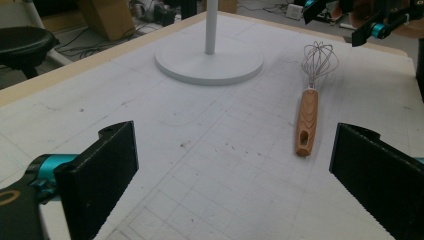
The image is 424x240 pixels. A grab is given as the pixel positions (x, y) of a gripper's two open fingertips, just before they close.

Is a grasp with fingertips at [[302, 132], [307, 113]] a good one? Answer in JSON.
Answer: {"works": false, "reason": "too_narrow"}

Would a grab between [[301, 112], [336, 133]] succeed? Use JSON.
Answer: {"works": false, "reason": "finger_hits_object"}

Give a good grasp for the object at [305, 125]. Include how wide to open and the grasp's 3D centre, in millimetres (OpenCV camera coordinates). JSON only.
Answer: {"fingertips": [[288, 118], [322, 127]], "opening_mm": 45, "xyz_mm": [125, 3, 291]}

